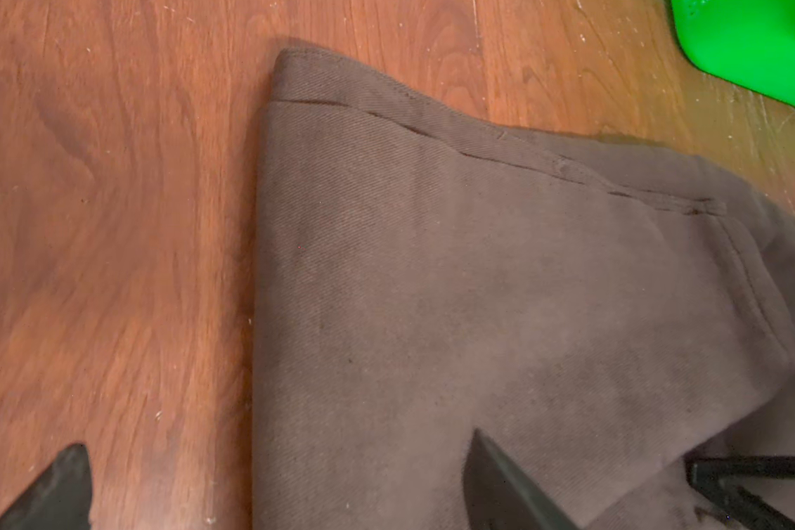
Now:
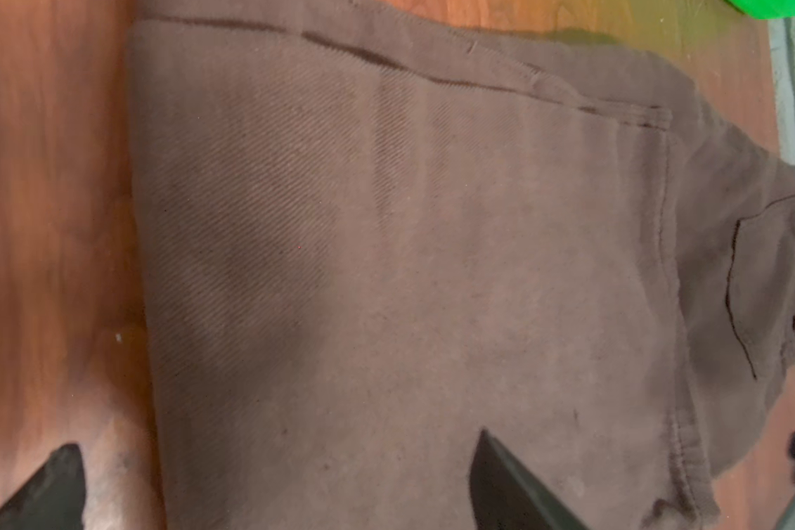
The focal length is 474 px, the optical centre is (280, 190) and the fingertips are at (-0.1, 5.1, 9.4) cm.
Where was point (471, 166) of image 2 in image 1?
[493, 217]
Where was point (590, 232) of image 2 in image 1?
[627, 293]
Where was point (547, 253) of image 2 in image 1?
[571, 301]
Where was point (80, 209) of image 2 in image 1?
[234, 241]
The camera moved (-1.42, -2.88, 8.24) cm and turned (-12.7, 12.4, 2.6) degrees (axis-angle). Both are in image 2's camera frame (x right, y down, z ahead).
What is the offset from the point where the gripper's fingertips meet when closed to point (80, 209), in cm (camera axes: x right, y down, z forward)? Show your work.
Match in image 1: (234, 241)
Lens distortion: small, but non-square pixels can throw off triangulation
Depth by eye ≈ 12.8 cm
Right of the camera = (x − centre x) × depth / focal length = (80 − 280) × 12.8 / 474 = -5.4 cm
Down from the camera = (y − centre y) × depth / focal length = (209 − 190) × 12.8 / 474 = 0.5 cm
Offset = (right, down, depth) − fingertips = (-5.4, 0.5, 12.8) − (-0.1, 5.1, 9.4) = (-5.3, -4.6, 3.4) cm
Would the fingertips close on that exact spot? no
